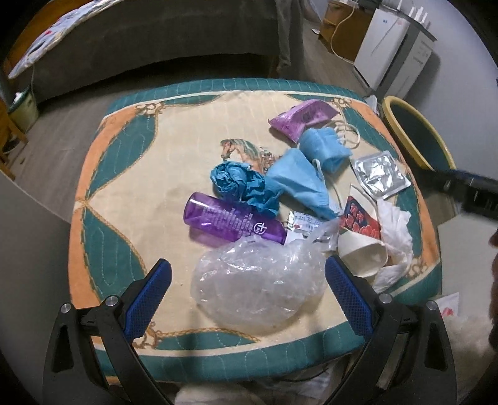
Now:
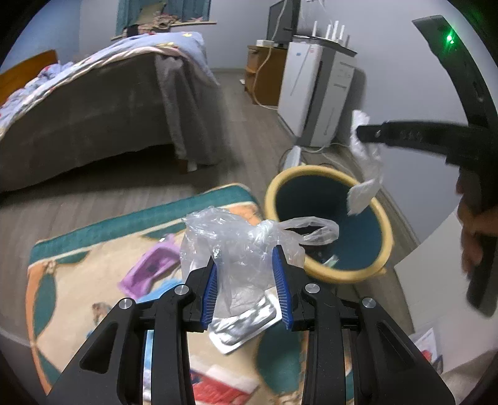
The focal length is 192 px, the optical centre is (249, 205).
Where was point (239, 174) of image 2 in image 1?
hidden
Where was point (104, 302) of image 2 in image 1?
[241, 139]
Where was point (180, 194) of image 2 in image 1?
hidden
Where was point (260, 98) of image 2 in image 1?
[337, 49]
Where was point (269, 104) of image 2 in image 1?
[345, 57]
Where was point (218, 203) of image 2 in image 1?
[349, 96]
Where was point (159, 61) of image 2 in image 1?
out of view
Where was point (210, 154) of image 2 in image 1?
[300, 77]
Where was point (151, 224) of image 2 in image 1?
[295, 90]
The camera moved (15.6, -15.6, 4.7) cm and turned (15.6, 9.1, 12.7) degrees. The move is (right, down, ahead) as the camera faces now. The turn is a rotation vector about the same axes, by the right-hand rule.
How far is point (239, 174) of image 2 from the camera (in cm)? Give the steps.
In image 1: hidden, so can't triangulate
Depth ~ 77.1 cm
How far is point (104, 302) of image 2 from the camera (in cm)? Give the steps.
In image 1: (241, 139)
Lens distortion: too large to triangulate
Depth ~ 19.6 cm
